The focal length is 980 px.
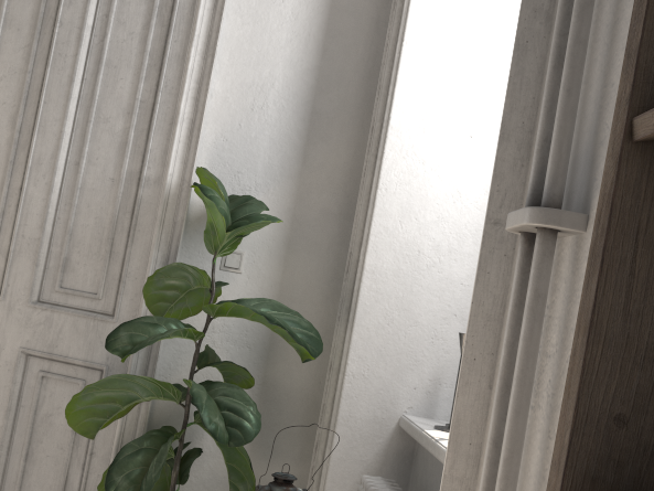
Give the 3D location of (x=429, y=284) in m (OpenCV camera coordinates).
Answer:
(0.33, 0.13, 3.18)

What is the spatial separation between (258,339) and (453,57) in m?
1.19

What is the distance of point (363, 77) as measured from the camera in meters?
3.57

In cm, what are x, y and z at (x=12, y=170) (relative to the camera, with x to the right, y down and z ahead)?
(-120, -29, 374)

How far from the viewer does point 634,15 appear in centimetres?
65

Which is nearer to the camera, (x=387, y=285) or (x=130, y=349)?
(x=130, y=349)

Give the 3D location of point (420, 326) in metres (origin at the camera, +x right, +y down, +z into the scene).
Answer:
(0.30, 0.26, 3.17)

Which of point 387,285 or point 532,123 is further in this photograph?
point 387,285

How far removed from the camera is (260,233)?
11.5 feet

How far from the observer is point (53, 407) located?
356 cm

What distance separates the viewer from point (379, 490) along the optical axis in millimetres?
2799

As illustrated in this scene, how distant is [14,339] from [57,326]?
0.19 metres

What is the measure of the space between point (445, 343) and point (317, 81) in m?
1.08

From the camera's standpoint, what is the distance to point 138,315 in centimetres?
346

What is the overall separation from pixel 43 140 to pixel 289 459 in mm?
1498

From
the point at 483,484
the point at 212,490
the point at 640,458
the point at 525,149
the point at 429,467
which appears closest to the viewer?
the point at 640,458

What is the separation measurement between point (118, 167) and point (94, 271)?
393mm

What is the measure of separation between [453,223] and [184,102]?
3.51ft

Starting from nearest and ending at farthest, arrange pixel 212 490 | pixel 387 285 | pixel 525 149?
1. pixel 525 149
2. pixel 387 285
3. pixel 212 490

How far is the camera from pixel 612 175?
63cm

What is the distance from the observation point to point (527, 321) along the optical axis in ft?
3.34

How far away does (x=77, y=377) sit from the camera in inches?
139

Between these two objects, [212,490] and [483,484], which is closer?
[483,484]
